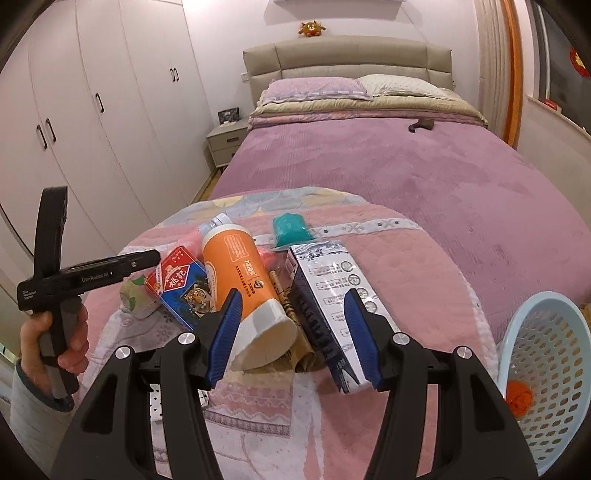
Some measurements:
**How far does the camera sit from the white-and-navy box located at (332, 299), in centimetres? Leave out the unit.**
16.6

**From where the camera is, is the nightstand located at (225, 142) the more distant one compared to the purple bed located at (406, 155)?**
yes

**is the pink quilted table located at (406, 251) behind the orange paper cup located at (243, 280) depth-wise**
yes

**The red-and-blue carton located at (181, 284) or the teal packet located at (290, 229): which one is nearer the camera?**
red-and-blue carton

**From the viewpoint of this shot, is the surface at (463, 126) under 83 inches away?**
yes

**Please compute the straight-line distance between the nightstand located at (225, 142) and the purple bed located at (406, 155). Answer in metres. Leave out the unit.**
1.581

